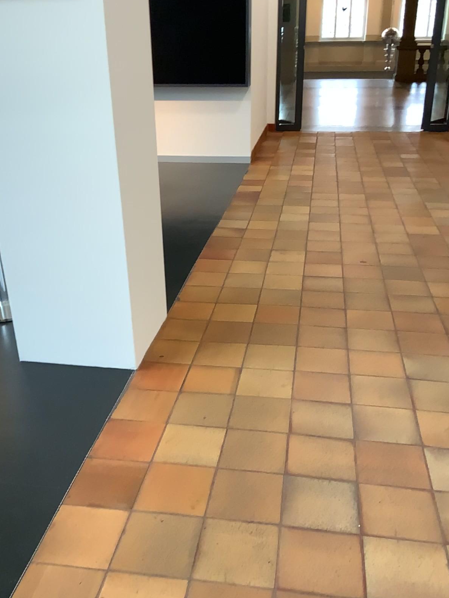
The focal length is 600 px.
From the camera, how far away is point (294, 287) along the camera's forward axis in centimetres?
378

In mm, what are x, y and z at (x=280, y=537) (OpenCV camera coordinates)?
(177, 754, 1896)

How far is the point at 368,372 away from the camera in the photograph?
2827 mm

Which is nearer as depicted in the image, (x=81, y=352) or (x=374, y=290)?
(x=81, y=352)

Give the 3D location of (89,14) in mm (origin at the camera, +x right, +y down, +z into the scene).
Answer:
(-497, -1050, 2254)

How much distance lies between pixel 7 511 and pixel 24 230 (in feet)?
3.96

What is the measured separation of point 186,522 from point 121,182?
149cm

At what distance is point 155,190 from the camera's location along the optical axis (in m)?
3.05

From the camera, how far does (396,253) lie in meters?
4.36

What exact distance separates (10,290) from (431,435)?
1939mm

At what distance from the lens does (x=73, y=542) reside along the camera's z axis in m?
1.88

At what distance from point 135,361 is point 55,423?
56cm

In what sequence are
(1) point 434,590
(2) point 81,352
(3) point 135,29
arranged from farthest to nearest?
1. (2) point 81,352
2. (3) point 135,29
3. (1) point 434,590

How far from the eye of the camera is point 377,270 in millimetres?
4046

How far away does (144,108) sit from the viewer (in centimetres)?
283

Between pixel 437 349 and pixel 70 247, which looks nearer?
pixel 70 247

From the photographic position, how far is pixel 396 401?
8.56 ft

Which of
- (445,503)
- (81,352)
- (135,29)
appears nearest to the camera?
(445,503)

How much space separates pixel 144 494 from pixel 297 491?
21.0 inches

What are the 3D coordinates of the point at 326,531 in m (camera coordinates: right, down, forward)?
(0.32, 0.74, 1.92)

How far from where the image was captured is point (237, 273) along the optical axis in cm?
401

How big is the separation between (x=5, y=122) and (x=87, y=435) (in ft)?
4.30

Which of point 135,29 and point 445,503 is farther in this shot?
point 135,29
